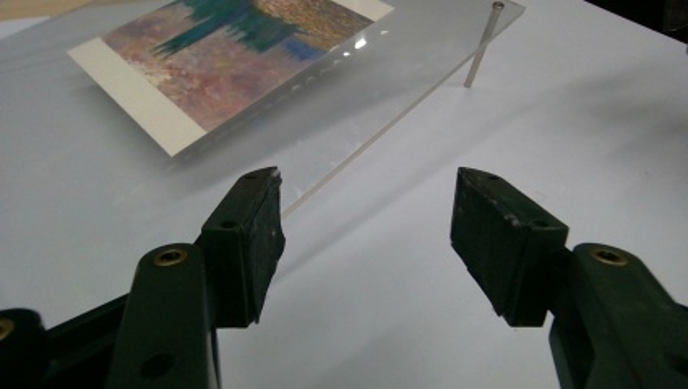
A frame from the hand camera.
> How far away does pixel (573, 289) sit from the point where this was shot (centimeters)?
6.9 cm
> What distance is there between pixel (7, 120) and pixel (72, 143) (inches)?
1.9 in
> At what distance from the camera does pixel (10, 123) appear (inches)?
8.4 in
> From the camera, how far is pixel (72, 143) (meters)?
0.210 m
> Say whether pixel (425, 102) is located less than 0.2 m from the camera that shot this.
no
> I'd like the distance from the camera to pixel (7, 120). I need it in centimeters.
21.6 cm
